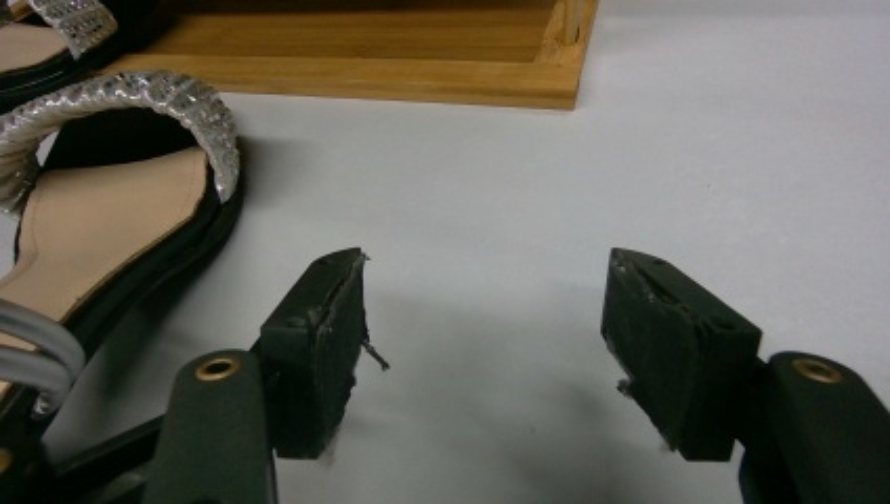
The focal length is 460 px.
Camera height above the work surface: 11.9cm.
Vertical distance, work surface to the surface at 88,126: 2.3cm.
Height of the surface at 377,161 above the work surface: 0.0cm.
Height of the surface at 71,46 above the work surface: 2.4cm.
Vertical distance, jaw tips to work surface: 2.6cm.
